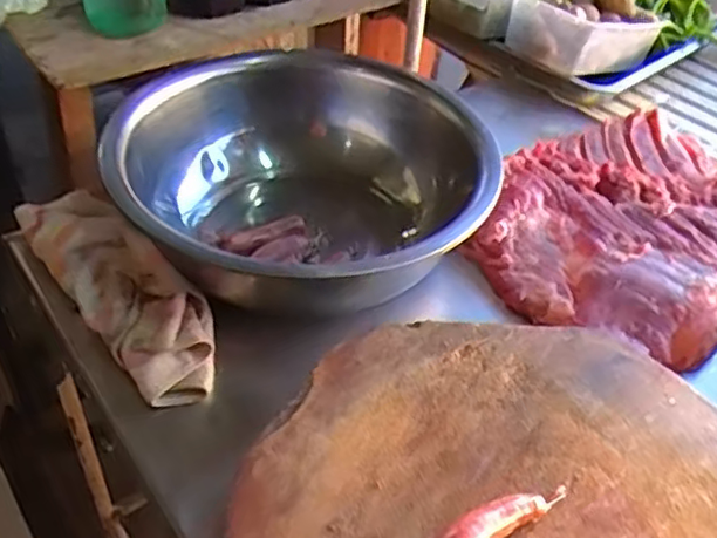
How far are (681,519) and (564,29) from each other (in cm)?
72.9

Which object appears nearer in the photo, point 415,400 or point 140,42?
point 415,400

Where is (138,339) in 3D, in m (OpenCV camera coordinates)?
(-0.189, 0.060, 0.651)

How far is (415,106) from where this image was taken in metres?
0.768

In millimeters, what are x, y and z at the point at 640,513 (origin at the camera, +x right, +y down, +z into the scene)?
(182, 158, 489)

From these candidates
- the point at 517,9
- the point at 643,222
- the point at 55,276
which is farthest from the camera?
the point at 517,9

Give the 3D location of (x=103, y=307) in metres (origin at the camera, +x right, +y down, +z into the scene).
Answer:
(-0.230, 0.035, 0.683)

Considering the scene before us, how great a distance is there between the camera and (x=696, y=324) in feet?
2.331

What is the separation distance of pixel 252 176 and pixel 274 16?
0.746 ft

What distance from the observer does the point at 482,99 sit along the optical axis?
105.0cm

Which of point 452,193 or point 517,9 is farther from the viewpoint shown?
point 517,9

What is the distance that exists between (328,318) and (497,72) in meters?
0.677

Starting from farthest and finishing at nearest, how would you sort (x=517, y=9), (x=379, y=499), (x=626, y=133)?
(x=517, y=9)
(x=626, y=133)
(x=379, y=499)

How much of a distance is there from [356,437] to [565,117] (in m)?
0.708

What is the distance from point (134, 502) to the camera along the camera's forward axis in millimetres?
1089

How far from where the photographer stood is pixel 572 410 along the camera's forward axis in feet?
1.790

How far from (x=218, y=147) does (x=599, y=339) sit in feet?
1.481

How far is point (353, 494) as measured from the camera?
486mm

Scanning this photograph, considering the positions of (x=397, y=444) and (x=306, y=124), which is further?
(x=306, y=124)

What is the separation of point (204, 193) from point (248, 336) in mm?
210

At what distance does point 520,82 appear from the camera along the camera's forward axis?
114.3 centimetres

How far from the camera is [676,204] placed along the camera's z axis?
80.6 cm

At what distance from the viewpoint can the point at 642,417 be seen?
54.3 cm
